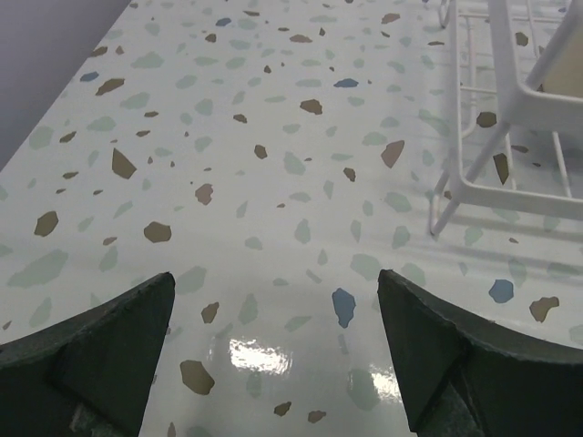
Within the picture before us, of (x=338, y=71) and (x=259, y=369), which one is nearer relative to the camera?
(x=259, y=369)

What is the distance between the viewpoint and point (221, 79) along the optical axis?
29.6 centimetres

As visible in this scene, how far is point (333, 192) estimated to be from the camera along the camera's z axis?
23.4cm

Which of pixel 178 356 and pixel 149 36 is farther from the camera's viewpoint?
pixel 149 36

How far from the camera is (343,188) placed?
23.6 centimetres

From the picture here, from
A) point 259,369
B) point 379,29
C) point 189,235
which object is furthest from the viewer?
point 379,29

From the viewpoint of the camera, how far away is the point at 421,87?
283 mm

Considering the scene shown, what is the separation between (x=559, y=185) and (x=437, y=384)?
206mm

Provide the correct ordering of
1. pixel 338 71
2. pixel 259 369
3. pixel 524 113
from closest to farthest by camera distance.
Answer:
pixel 524 113
pixel 259 369
pixel 338 71

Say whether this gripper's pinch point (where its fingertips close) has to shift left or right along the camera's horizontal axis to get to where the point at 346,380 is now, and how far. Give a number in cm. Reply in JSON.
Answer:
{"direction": "right", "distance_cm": 3.3}

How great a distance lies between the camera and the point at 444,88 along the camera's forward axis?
0.282 meters

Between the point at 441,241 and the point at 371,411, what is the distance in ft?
0.342

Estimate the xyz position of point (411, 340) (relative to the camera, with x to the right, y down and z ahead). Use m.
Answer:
(0.036, 0.038, 0.112)

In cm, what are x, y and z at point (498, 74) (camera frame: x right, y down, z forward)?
(8.2, -6.0, 14.3)

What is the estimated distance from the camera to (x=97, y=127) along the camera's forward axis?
27.3cm

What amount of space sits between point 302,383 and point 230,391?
0.120ft

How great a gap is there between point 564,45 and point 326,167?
0.152 metres

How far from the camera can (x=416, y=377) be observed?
107 mm

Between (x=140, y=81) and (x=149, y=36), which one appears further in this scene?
(x=149, y=36)

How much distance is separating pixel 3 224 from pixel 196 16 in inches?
9.92

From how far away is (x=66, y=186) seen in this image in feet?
0.804

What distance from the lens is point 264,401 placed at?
173mm

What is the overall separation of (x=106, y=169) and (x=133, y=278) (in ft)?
0.300

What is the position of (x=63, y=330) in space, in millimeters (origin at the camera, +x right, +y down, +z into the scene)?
(-59, 28, 88)

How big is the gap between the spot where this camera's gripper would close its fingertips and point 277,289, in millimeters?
56

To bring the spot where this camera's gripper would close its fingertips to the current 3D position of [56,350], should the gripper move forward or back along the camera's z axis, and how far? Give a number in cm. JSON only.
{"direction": "back", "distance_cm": 7.2}

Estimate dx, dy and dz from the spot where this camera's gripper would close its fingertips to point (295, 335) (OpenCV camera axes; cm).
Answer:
(0.7, 3.6, 4.0)
